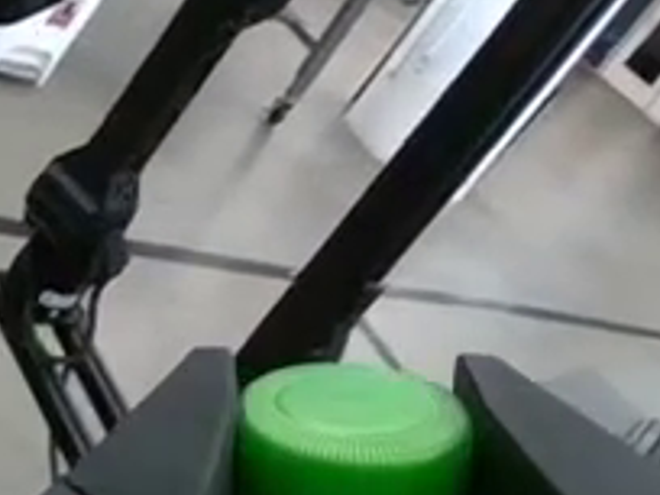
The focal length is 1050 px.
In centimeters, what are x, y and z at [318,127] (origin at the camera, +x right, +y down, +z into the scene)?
(-6.2, -57.1, 497.0)

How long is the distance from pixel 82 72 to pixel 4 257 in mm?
1368

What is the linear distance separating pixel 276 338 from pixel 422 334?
10.288 feet

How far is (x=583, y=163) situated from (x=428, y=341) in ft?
7.844

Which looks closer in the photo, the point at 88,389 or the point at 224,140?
the point at 88,389

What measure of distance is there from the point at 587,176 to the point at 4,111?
345.6 cm

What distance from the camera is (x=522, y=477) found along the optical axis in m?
0.082

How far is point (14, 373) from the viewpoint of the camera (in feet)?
7.657

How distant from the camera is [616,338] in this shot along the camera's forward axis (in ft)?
15.565

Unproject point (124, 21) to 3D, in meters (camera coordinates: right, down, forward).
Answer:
(-0.899, -0.988, 4.476)

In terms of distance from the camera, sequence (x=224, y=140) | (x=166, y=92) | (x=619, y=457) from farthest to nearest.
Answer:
(x=224, y=140)
(x=166, y=92)
(x=619, y=457)

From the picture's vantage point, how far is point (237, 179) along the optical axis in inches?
154.85

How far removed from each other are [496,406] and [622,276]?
5302 mm

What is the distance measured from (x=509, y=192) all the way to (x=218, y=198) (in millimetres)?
2007

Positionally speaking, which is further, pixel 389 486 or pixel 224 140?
pixel 224 140

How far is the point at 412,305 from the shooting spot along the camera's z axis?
3.915 m

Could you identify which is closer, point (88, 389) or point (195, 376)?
point (195, 376)

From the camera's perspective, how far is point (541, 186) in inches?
217.02

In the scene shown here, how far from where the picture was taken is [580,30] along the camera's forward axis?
23.74 inches

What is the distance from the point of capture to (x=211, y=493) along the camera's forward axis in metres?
0.076

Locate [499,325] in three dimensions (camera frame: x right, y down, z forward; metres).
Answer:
(0.665, 0.305, 4.236)

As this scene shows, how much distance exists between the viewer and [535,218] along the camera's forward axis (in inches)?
204.73

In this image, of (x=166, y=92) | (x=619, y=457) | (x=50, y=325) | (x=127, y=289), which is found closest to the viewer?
(x=619, y=457)
